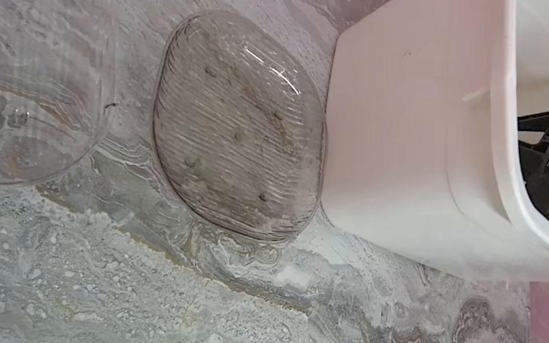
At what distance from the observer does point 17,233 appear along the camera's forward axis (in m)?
0.251

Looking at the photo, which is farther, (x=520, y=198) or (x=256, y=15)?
(x=256, y=15)

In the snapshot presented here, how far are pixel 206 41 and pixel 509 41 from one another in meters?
0.203

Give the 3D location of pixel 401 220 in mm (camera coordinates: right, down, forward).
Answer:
(96, 34, 328)

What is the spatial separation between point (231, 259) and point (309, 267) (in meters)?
0.076

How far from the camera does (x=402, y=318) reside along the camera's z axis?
17.10 inches

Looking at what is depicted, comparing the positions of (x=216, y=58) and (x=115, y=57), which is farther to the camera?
(x=216, y=58)

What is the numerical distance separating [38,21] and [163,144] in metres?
0.086

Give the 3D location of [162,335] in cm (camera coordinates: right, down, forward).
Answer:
(-6.8, 9.6, 28.3)

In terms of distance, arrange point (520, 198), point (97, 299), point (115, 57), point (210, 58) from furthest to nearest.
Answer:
point (210, 58)
point (115, 57)
point (97, 299)
point (520, 198)

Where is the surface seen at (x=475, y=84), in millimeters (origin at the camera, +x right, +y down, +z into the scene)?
(126, -50, 275)

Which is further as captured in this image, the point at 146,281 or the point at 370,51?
the point at 370,51

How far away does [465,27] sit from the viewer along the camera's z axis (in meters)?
0.299

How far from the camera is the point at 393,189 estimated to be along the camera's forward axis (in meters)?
0.318

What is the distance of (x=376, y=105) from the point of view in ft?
1.166

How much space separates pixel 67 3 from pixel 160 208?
0.387 feet

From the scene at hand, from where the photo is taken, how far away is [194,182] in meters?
0.318

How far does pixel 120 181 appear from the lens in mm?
288

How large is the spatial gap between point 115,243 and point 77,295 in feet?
0.111

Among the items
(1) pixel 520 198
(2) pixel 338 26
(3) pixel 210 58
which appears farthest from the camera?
(2) pixel 338 26

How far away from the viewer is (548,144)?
350 millimetres

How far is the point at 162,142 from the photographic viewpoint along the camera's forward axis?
30.9 cm

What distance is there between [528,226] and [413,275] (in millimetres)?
232
